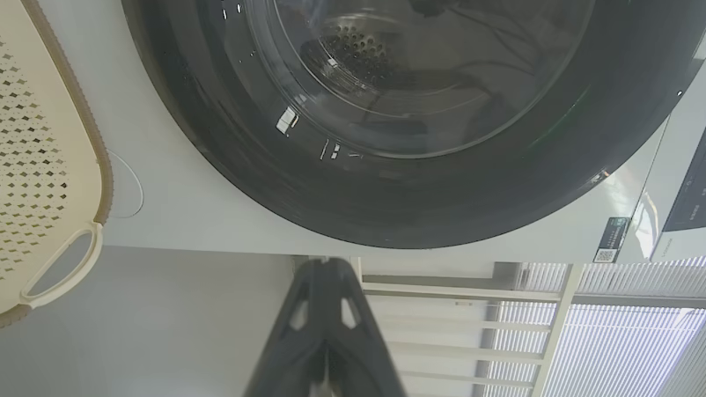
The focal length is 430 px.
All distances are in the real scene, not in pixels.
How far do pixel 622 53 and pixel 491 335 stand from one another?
165.4 cm

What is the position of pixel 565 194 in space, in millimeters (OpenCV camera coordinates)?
(189, -2, 385)

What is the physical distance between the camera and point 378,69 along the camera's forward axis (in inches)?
16.31

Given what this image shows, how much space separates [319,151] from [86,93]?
0.253 m

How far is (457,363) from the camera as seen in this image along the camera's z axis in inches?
75.12

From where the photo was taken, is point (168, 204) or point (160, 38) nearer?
point (160, 38)

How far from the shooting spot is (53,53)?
360 mm

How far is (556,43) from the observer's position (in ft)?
1.153

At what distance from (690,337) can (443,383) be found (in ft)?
3.414

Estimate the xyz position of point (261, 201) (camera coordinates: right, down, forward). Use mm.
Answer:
(-93, 4, 427)

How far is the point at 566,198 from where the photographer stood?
387 millimetres

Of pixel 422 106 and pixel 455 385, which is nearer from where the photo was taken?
pixel 422 106

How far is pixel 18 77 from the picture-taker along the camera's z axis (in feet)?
1.212

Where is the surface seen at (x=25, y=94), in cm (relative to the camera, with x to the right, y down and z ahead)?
(-30.6, -9.7, 37.9)

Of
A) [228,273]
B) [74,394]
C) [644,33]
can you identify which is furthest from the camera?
[228,273]

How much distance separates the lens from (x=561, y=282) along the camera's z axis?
1.588 metres

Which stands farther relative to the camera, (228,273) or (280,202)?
(228,273)

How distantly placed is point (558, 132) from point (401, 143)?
0.457 ft

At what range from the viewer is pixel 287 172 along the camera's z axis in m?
0.408

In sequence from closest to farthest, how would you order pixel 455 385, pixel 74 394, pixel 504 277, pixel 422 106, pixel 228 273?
pixel 422 106 < pixel 74 394 < pixel 228 273 < pixel 504 277 < pixel 455 385

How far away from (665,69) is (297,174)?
0.309m

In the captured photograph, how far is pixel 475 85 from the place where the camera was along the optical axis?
0.391m

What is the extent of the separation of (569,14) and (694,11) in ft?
0.267
